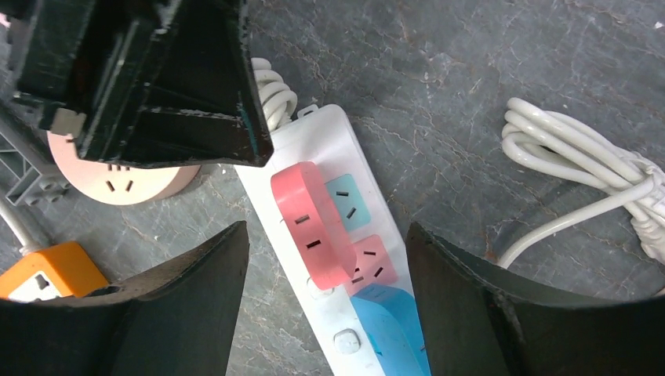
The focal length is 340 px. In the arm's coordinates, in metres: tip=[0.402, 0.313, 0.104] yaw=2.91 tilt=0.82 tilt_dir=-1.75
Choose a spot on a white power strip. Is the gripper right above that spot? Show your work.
White power strip: pixel (317, 140)
Spot straight below the gripper: (328, 222)
Offset right in the picture ≈ -0.010 m
Offset up in the picture ≈ 0.043 m
Picture right, in the arm's axes = (cos(yaw), sin(yaw)) = (cos(2.91), sin(2.91)) = (-0.973, 0.230)
Picture up, in the arm's axes = (-sin(yaw), cos(yaw)) = (-0.230, -0.973)
Move = offset right · picture right + offset up · picture up = -0.010 · (-0.973, 0.230) + 0.043 · (-0.230, -0.973) = (0.000, -0.044) m
New position = tip + move = (0.402, 0.313) + (0.000, -0.044) = (0.402, 0.269) m
Length of the move = √(0.000² + (-0.044)²) = 0.044 m
Lined up (within 0.02 m)? 0.044 ≥ 0.02, so no
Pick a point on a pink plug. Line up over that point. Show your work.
Pink plug: pixel (306, 204)
Spot straight below the gripper: (328, 222)
Offset right in the picture ≈ -0.010 m
Offset up in the picture ≈ 0.009 m
Picture right, in the arm's axes = (cos(yaw), sin(yaw)) = (cos(2.91), sin(2.91)) = (-0.973, 0.230)
Picture up, in the arm's axes = (-sin(yaw), cos(yaw)) = (-0.230, -0.973)
Move = offset right · picture right + offset up · picture up = -0.010 · (-0.973, 0.230) + 0.009 · (-0.230, -0.973) = (0.008, -0.011) m
New position = tip + move = (0.402, 0.313) + (0.008, -0.011) = (0.410, 0.302) m
Length of the move = √(0.008² + (-0.011)²) = 0.014 m
Lined up before moving (within 0.02 m)? 0.014 < 0.02, so yes
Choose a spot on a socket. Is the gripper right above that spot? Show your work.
Socket: pixel (116, 184)
Spot straight below the gripper: (328, 222)
Offset right in the picture ≈ -0.147 m
Offset up in the picture ≈ 0.015 m
Picture right, in the arm's axes = (cos(yaw), sin(yaw)) = (cos(2.91), sin(2.91)) = (-0.973, 0.230)
Picture up, in the arm's axes = (-sin(yaw), cos(yaw)) = (-0.230, -0.973)
Move = offset right · picture right + offset up · picture up = -0.147 · (-0.973, 0.230) + 0.015 · (-0.230, -0.973) = (0.140, -0.048) m
New position = tip + move = (0.402, 0.313) + (0.140, -0.048) = (0.542, 0.265) m
Length of the move = √(0.140² + (-0.048)²) = 0.148 m
Lined up (within 0.02 m)? 0.148 ≥ 0.02, so no
